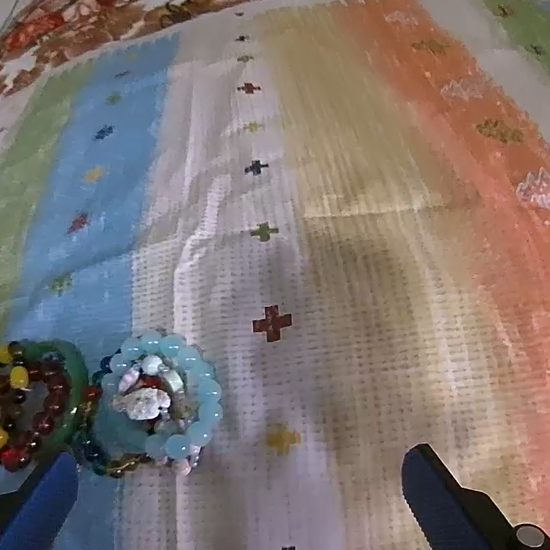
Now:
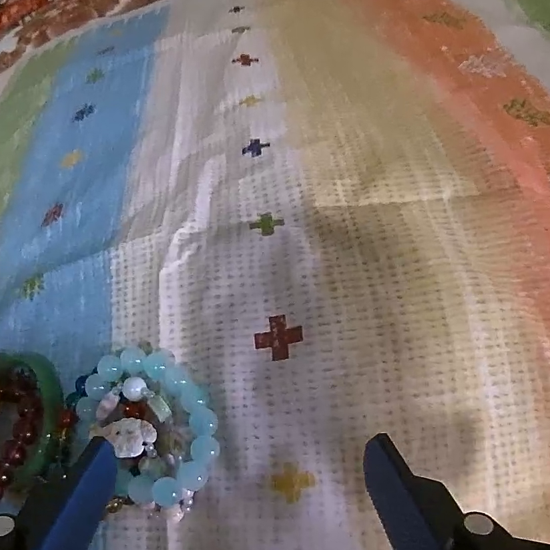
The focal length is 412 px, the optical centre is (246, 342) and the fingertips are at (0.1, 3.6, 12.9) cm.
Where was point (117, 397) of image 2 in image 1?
[137, 372]
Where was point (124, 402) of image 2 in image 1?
[143, 376]
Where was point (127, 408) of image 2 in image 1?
[145, 381]
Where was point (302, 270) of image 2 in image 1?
[292, 269]
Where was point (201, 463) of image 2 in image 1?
[206, 424]
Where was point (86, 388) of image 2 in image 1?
[110, 366]
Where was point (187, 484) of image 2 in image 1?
[195, 440]
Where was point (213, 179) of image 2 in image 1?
[219, 194]
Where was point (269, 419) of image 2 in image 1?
[264, 389]
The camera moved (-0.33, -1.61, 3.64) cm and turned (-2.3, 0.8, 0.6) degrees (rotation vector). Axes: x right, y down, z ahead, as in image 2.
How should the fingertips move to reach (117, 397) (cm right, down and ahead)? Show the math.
Match in image 1: (137, 372)
Lens distortion: small
Corrected for the turn = (137, 372) rotated by (2.3, -0.8, -0.6) degrees = (131, 357)
Parallax in y = 357 - 397 = -40 px
Pixels from centre = 357 - 342 = 15 px
Depth = (focal length · move down - pixels from centre · move ahead) / parallax = (412 · (-1.61) - 15 · 3.64) / (-40) = (-663.32 - 54.6) / (-40) = -717.92 / (-40) = 17.9 cm
Right of the camera ≈ -5.8 cm
Down from the camera ≈ 2.5 cm
Offset = (right, down, depth) - fingertips = (-5.8, 2.5, 17.9) - (0.1, 3.6, 12.9) = (-5.9, -1.1, 5.0) cm
Between the fingers? no
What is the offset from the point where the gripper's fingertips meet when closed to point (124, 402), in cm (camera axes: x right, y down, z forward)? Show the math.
Match in image 1: (143, 376)
Lens distortion: small
Corrected for the turn = (143, 376) rotated by (2.3, -0.8, -0.6) degrees = (137, 361)
Parallax in y = 361 - 402 = -41 px
Pixels from centre = 361 - 342 = 19 px
Depth = (focal length · move down - pixels from centre · move ahead) / parallax = (412 · (-1.61) - 19 · 3.64) / (-41) = (-663.32 - 69.16) / (-41) = -732.48 / (-41) = 17.9 cm
Right of the camera ≈ -5.5 cm
Down from the camera ≈ 2.7 cm
Offset = (right, down, depth) - fingertips = (-5.5, 2.7, 17.9) - (0.1, 3.6, 12.9) = (-5.6, -0.9, 5.0) cm
Between the fingers? no
